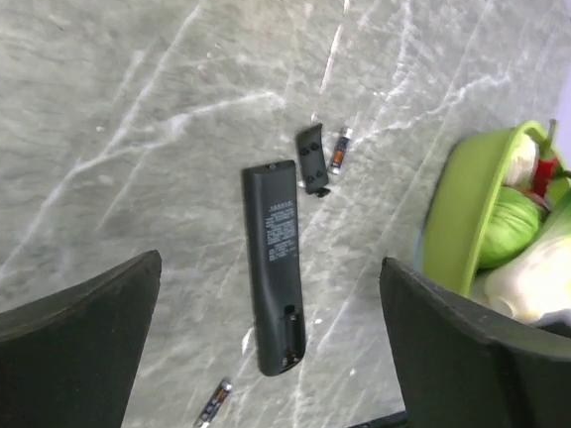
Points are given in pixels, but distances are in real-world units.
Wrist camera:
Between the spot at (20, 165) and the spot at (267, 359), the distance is 230 millimetres.
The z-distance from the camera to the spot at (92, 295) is 98 millimetres.
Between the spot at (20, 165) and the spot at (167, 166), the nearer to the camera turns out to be the spot at (20, 165).
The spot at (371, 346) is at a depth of 460 millimetres.
